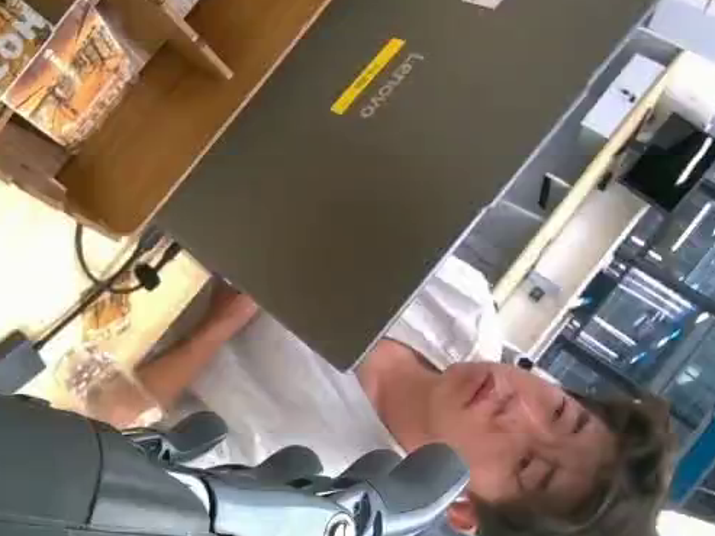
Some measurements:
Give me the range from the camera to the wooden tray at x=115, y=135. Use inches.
12.8in
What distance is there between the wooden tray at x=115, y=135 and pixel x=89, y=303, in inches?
9.8in
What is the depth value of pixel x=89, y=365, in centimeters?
54.8cm
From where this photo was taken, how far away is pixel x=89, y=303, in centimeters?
52.5cm
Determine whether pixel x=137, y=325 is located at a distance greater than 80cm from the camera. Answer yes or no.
no
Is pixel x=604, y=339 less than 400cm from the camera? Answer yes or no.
no
